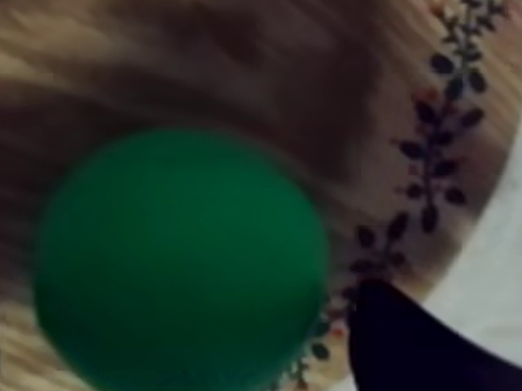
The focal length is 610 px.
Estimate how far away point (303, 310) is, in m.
0.116
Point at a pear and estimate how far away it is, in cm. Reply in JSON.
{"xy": [180, 269], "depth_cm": 11.0}
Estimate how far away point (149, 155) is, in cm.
11.8
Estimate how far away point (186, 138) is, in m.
0.122
